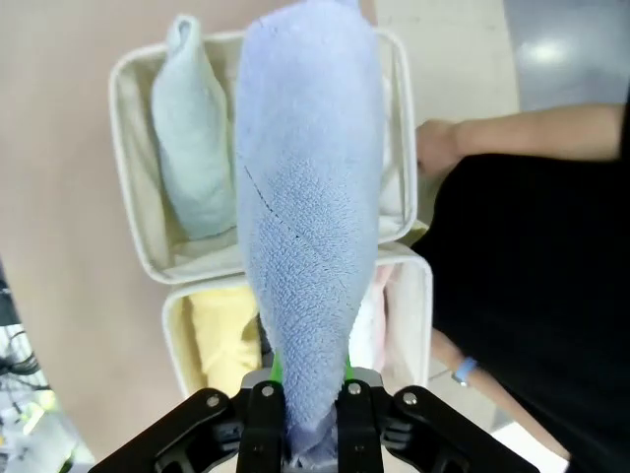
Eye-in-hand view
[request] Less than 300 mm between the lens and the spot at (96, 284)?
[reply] No
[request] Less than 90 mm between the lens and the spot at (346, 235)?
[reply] No
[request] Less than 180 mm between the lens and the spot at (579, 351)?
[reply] No
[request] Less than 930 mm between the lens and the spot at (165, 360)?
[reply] Yes
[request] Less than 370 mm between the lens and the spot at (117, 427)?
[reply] No
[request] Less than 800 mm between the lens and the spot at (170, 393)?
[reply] Yes
